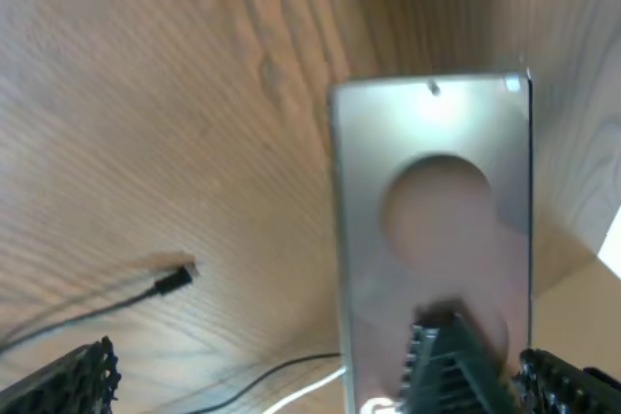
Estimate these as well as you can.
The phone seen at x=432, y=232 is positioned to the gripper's right.
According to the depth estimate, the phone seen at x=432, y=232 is 0.16 meters from the camera.
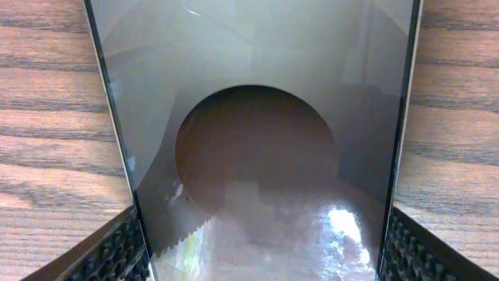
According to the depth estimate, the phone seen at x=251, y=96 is 0.08 meters from the camera.
